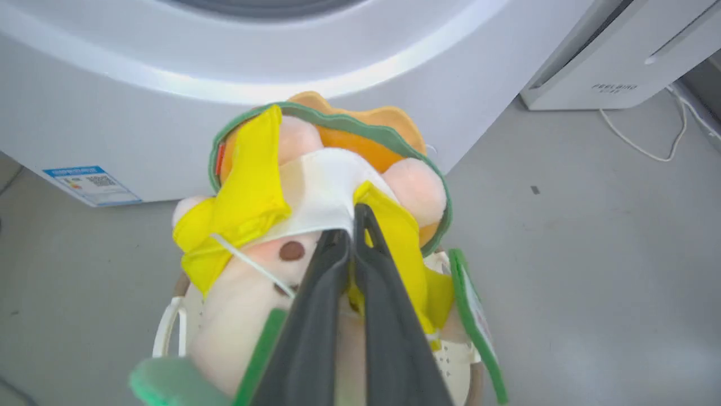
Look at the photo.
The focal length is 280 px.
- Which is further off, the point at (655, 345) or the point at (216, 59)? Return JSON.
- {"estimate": "point at (655, 345)"}
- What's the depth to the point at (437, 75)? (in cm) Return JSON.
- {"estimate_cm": 30.1}
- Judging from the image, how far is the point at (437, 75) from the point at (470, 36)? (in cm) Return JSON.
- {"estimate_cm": 4.8}
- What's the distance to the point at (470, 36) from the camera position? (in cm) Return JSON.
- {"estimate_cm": 26.4}
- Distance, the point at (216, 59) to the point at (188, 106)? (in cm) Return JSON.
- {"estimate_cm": 5.7}
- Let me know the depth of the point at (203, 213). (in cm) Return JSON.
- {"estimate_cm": 10.9}
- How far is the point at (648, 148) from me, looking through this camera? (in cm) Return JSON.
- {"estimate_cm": 72.5}
